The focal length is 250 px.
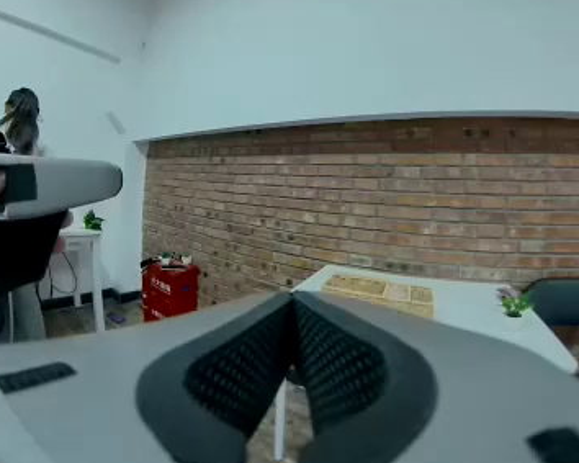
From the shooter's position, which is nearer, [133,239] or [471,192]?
[471,192]

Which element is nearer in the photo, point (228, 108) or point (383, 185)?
point (383, 185)

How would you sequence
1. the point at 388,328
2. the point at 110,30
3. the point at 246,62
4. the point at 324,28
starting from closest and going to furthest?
the point at 388,328, the point at 324,28, the point at 246,62, the point at 110,30

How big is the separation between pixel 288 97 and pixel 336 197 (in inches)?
20.79

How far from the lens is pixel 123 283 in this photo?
1.97 meters

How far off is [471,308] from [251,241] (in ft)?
3.54

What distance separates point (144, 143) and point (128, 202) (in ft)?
1.71

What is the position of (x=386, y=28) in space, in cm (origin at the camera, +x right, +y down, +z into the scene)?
(42.0, -83.3, 77.0)

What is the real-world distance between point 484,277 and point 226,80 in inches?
63.52

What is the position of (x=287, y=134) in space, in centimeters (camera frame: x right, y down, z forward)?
(-1.4, -50.7, 123.5)

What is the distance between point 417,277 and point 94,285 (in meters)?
1.84

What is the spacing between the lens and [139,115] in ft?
5.63

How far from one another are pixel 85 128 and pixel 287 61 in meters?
1.66

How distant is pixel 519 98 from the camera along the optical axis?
23.51 inches

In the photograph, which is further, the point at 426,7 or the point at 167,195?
the point at 167,195

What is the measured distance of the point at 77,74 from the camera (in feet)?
4.29

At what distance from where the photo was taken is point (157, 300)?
1.59 meters

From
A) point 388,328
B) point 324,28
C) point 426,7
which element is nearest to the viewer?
point 388,328

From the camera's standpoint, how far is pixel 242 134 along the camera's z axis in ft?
4.52

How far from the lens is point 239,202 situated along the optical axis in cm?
142.6

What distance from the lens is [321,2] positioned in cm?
88.0

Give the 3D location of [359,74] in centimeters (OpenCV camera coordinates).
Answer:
(29.6, -64.4, 86.9)

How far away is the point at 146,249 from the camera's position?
1.97 m
